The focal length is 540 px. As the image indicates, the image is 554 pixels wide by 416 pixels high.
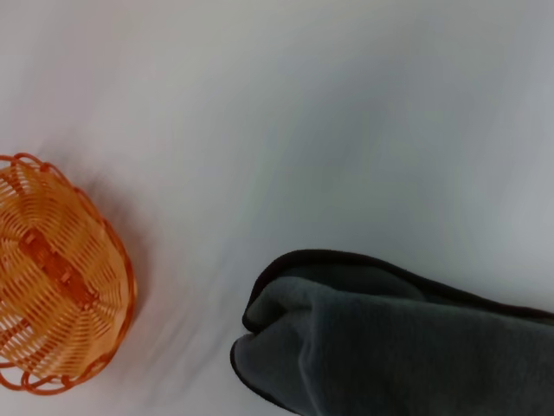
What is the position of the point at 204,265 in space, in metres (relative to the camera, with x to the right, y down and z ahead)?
(-0.037, 0.041, 0.348)

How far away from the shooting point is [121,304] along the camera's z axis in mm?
352

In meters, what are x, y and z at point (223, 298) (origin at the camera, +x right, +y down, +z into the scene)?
(-0.025, 0.062, 0.345)

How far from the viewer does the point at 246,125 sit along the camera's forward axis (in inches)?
13.70

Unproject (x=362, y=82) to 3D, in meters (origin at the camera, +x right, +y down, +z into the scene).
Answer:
(0.063, -0.075, 0.339)

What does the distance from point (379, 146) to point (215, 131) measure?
4.16 inches

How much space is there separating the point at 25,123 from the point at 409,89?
0.257m

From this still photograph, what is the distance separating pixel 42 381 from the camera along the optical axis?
0.353 meters

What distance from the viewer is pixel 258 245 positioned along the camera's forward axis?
1.127ft

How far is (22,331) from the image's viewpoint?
0.353m

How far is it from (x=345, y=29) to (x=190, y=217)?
156 millimetres

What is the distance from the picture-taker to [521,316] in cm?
30.8

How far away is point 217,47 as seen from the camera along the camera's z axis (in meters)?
0.353

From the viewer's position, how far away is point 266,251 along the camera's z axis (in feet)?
1.124

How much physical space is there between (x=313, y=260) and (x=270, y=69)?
0.411 ft

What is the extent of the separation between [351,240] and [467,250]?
0.226 feet

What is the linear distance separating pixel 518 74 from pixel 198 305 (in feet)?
0.801

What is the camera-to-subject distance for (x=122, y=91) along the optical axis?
0.362m
